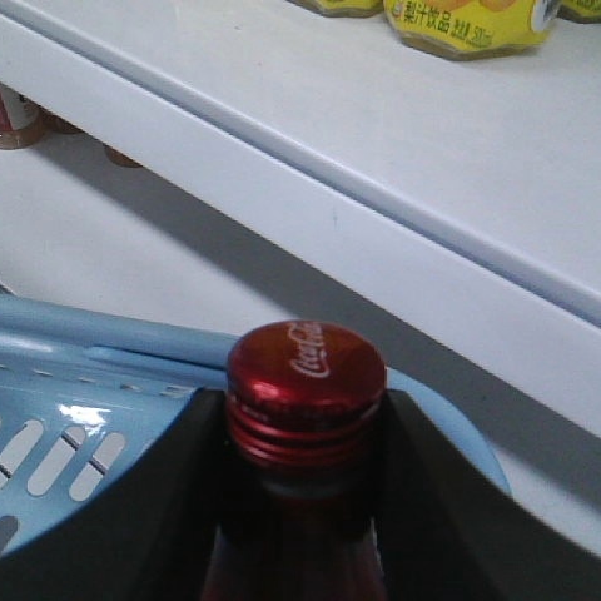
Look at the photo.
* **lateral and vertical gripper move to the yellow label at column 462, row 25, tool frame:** 6.3 cm right, 7.6 cm up
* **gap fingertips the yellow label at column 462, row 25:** 19.0 cm
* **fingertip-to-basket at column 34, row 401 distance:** 19.7 cm
